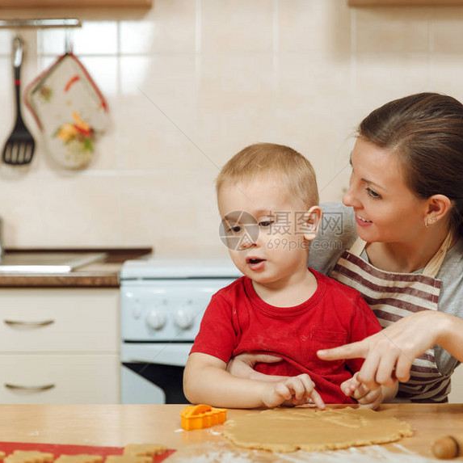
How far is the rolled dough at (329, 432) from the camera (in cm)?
73.4
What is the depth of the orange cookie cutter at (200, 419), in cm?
75.9
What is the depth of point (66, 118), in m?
2.193
